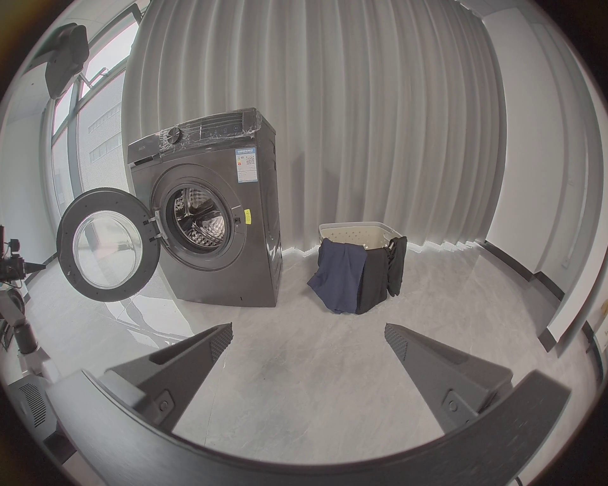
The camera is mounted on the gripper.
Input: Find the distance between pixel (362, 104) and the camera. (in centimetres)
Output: 83.3 centimetres.
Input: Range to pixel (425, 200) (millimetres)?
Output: It's about 1154 millimetres away.
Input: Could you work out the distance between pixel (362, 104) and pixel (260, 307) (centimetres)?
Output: About 135.2 centimetres, straight-line.
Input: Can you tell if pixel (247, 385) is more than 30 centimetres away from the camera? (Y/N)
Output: Y
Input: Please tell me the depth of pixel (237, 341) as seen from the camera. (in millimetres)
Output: 619 millimetres.
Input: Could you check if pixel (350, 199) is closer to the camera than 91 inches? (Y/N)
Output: Y
